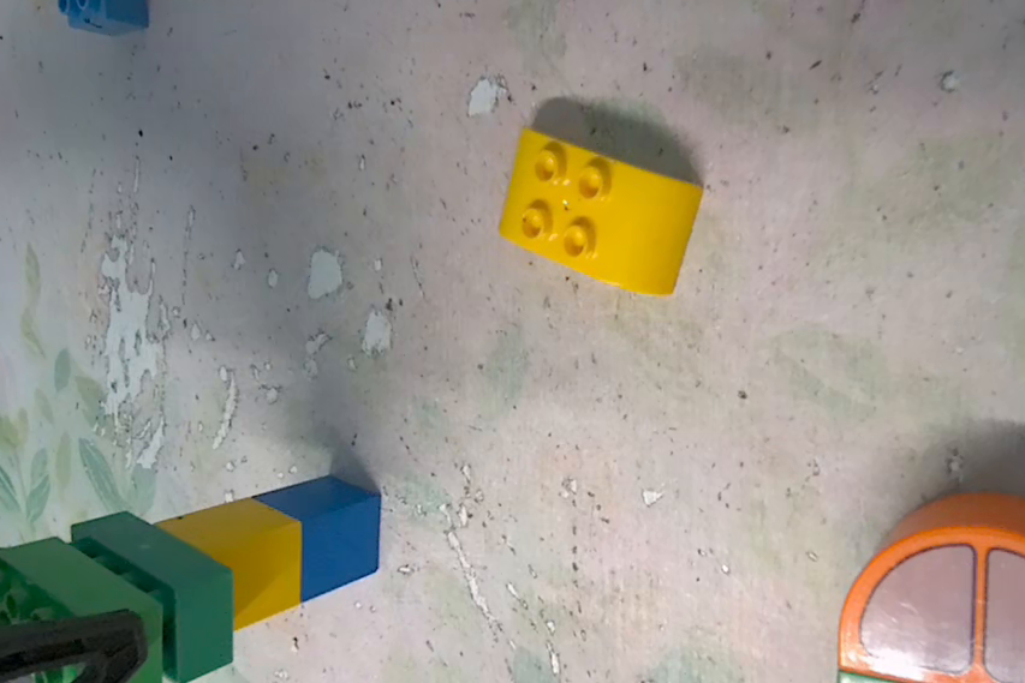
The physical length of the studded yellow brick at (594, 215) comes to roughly 0.056 meters.
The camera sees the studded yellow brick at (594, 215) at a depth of 0.234 meters.
